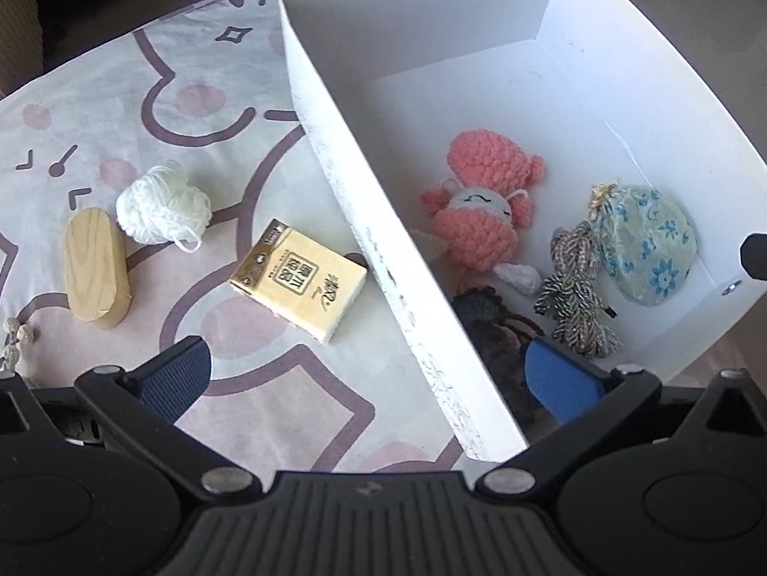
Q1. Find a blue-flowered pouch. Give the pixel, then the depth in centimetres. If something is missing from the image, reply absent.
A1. <648, 243>, 31.7 cm

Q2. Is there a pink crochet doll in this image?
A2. Yep.

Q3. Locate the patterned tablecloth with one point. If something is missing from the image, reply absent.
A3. <164, 69>

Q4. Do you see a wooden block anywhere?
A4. Yep.

